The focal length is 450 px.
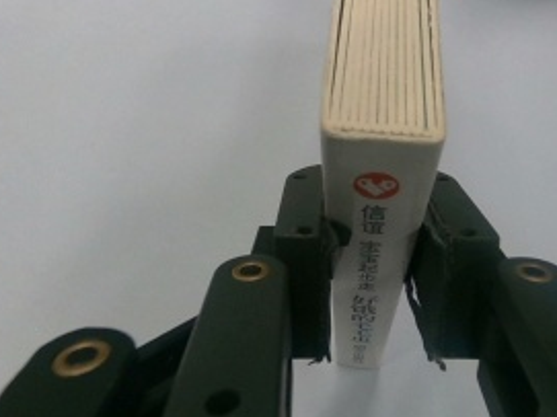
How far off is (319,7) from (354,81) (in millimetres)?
231

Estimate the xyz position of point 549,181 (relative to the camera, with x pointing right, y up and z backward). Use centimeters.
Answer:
(13.0, 1.3, -19.8)

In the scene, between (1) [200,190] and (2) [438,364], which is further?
(1) [200,190]

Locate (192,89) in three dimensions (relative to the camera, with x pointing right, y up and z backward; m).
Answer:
(-0.044, 0.062, -0.241)

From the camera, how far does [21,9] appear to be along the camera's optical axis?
0.928 ft

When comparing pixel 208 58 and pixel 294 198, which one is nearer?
pixel 294 198

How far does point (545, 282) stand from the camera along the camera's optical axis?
0.221 ft

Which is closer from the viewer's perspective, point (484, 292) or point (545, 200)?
point (484, 292)

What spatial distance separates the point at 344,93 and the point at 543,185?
6.85 inches

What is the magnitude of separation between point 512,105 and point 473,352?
18.7 cm

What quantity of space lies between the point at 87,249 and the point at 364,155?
0.526ft

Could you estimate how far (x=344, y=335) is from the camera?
0.130 meters

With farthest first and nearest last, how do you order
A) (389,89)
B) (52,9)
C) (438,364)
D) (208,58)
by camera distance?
(52,9) → (208,58) → (438,364) → (389,89)

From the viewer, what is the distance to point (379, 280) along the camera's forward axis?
9.4 cm

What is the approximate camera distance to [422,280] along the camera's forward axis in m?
0.087

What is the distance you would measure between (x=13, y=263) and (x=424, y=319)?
0.570ft

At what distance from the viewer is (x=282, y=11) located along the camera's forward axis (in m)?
0.272

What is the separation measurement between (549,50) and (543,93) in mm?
39

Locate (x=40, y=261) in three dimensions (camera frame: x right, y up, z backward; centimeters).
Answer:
(-9.6, -2.2, -19.5)

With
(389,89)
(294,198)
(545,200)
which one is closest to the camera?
(389,89)

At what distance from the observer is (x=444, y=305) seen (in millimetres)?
77

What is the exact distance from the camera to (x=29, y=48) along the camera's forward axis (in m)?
0.264

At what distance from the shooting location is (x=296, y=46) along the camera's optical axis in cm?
25.5
